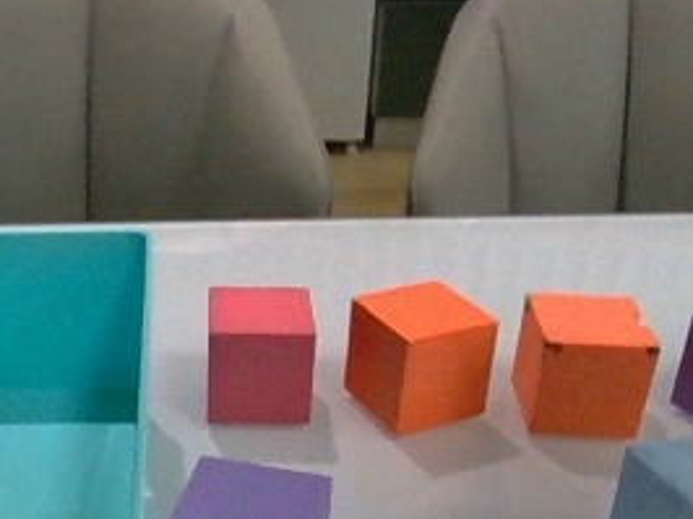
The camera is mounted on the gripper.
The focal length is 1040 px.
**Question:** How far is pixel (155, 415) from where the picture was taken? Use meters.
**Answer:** 0.595

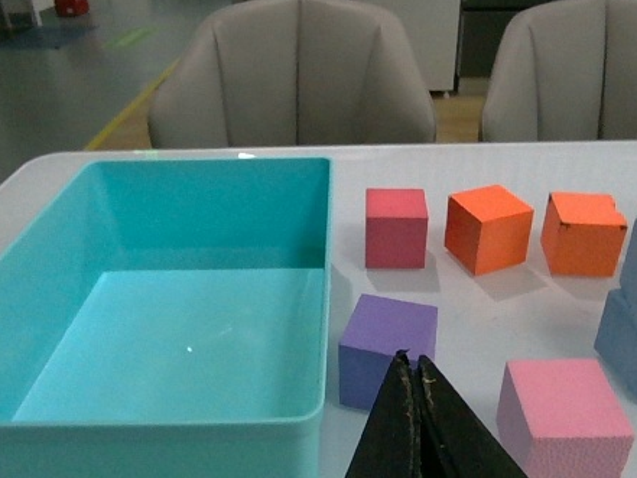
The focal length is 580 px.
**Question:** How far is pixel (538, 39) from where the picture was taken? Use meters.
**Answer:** 0.973

